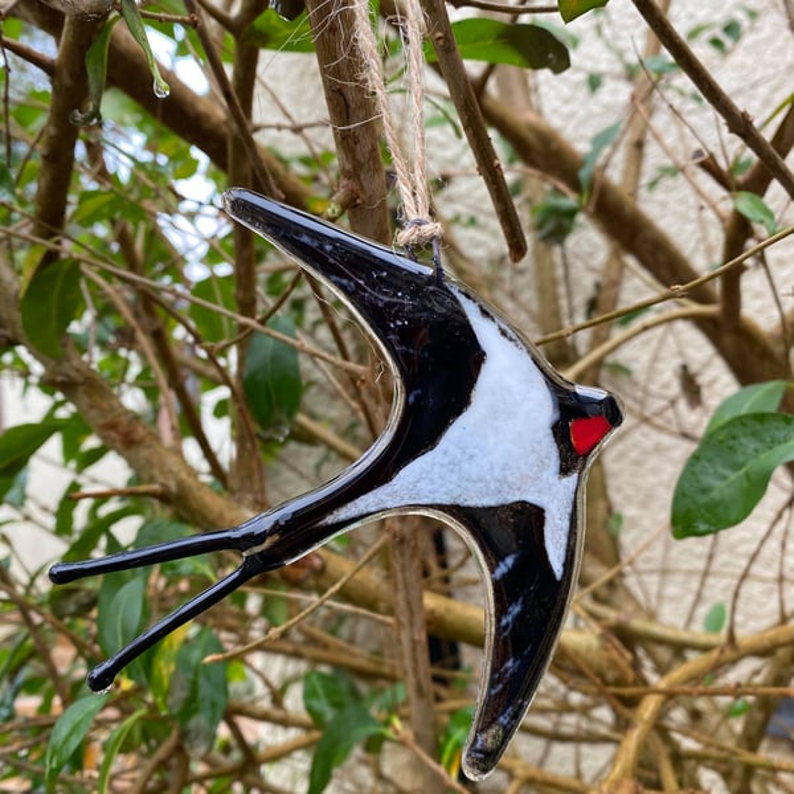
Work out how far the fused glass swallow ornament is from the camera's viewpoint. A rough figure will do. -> 28cm.
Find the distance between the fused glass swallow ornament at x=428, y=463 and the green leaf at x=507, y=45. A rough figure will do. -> 15cm.
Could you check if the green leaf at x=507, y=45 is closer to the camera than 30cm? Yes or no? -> No.
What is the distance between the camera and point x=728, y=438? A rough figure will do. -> 36cm.
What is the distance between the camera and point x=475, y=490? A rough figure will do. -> 28cm.
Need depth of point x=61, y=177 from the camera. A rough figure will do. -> 39cm.
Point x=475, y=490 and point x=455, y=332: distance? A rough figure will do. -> 3cm.
